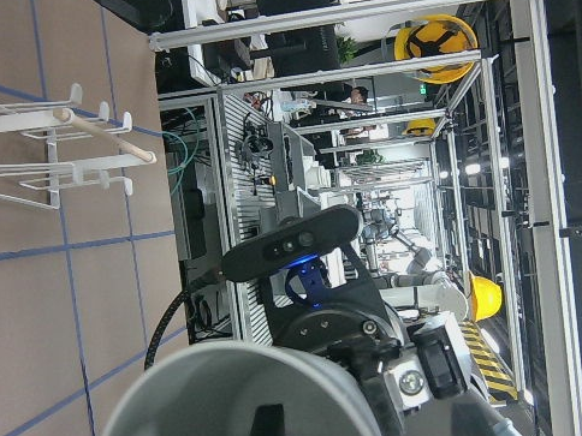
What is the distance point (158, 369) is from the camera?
16.6cm

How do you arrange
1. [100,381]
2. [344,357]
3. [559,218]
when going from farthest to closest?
1. [559,218]
2. [100,381]
3. [344,357]

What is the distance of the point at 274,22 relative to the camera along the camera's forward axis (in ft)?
4.348

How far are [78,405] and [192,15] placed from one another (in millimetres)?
1554

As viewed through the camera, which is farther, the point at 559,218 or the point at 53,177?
the point at 559,218

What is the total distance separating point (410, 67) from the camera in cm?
180.2

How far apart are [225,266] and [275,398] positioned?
140 mm

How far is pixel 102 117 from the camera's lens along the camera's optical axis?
85.6cm

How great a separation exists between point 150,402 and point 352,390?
6.2cm

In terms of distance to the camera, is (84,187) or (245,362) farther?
(84,187)

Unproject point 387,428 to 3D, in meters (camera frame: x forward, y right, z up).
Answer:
(0.188, 0.033, -0.072)

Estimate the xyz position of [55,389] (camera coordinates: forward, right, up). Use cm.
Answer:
(87.1, -36.0, -26.4)

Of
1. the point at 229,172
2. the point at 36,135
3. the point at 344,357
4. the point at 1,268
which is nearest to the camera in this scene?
the point at 344,357

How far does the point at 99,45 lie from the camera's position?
1.141 metres

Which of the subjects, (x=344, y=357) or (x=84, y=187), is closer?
(x=344, y=357)

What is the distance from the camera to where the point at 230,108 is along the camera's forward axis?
6.967 feet

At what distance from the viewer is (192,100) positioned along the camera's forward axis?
205.3 cm

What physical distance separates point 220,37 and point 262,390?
1.273 meters

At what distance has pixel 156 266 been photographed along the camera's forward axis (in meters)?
1.283

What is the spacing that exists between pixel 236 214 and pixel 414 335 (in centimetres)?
188.9

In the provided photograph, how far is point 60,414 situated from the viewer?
873 mm

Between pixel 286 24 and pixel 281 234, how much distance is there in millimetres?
1095

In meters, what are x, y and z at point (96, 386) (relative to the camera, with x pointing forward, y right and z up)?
(0.983, -0.336, -0.293)
